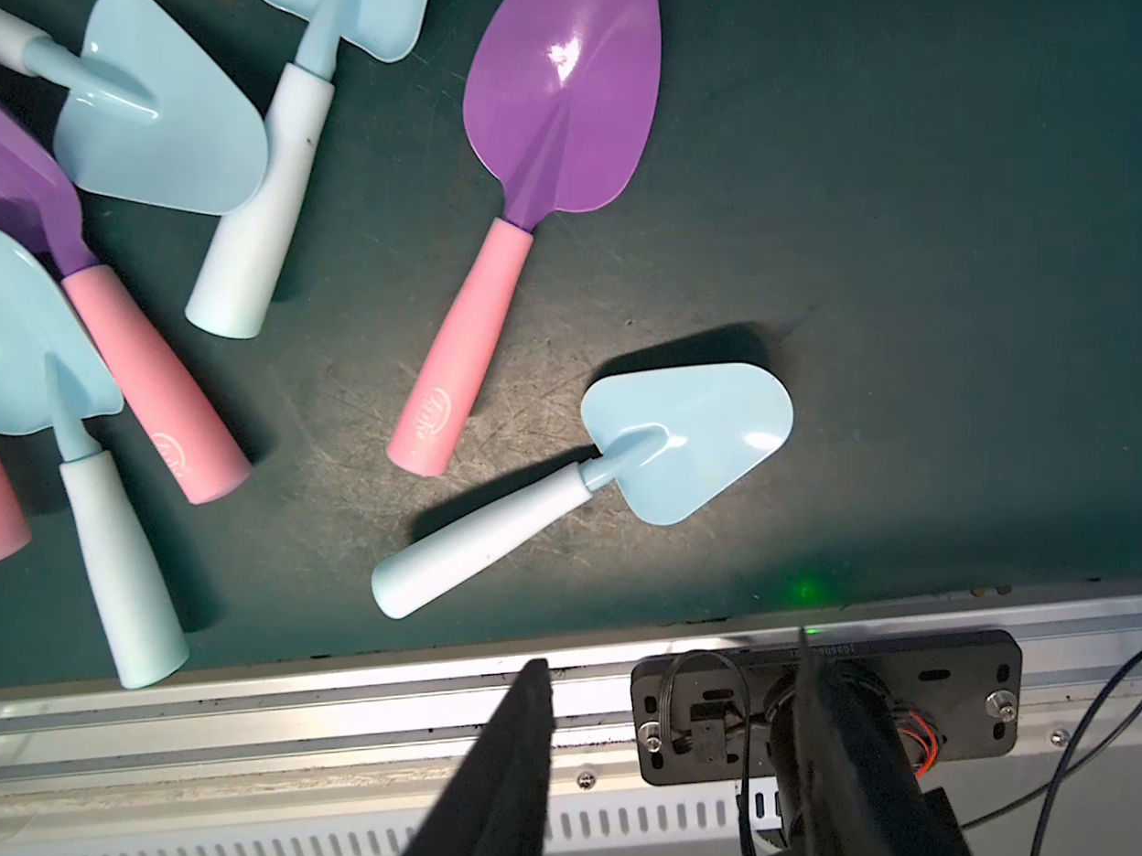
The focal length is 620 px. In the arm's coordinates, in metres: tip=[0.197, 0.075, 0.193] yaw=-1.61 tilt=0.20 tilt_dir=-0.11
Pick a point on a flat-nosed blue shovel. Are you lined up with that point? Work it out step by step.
Flat-nosed blue shovel: at (683, 424)
Going straight down, the gripper lands at: (659, 369)
Error right in the image ≈ 0.011 m
Error up in the image ≈ -0.024 m
Image right, in the arm's axes = (cos(yaw), sin(yaw)) = (cos(-1.61), sin(-1.61)) = (-0.039, -0.999)
Image up, in the arm's axes = (-sin(yaw), cos(yaw)) = (0.999, -0.039)
Move = error right * image right + error up * image up = 0.011 * (-0.039, -0.999) + (-0.024) * (0.999, -0.039) = (-0.024, -0.010) m
New position = tip + move = (0.197, 0.075) + (-0.024, -0.010) = (0.173, 0.065) m
Length of the move = sqrt((-0.024)^2 + (-0.010)^2) = 0.026 m
Lined up (within 0.02 m)? 0.026 >= 0.02, so no
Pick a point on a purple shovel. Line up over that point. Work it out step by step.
Purple shovel: at (566, 62)
Going straight down, the gripper lands at: (659, 369)
Error right in the image ≈ -0.036 m
Error up in the image ≈ 0.114 m
Image right, in the arm's axes = (cos(yaw), sin(yaw)) = (cos(-1.61), sin(-1.61)) = (-0.039, -0.999)
Image up, in the arm's axes = (-sin(yaw), cos(yaw)) = (0.999, -0.039)
Move = error right * image right + error up * image up = -0.036 * (-0.039, -0.999) + 0.114 * (0.999, -0.039) = (0.115, 0.032) m
New position = tip + move = (0.197, 0.075) + (0.115, 0.032) = (0.312, 0.107) m
Length of the move = sqrt(0.115^2 + 0.032^2) = 0.119 m
Already lined up (within 0.02 m)? 0.119 >= 0.02, so no
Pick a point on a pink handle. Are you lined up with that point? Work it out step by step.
Pink handle: at (426, 436)
Going straight down, the gripper lands at: (659, 369)
Error right in the image ≈ -0.093 m
Error up in the image ≈ -0.020 m
Image right, in the arm's axes = (cos(yaw), sin(yaw)) = (cos(-1.61), sin(-1.61)) = (-0.039, -0.999)
Image up, in the arm's axes = (-sin(yaw), cos(yaw)) = (0.999, -0.039)
Move = error right * image right + error up * image up = -0.093 * (-0.039, -0.999) + (-0.020) * (0.999, -0.039) = (-0.016, 0.094) m
New position = tip + move = (0.197, 0.075) + (-0.016, 0.094) = (0.181, 0.169) m
Length of the move = sqrt((-0.016)^2 + 0.094^2) = 0.095 m
Lined up (within 0.02 m)? 0.095 >= 0.02, so no
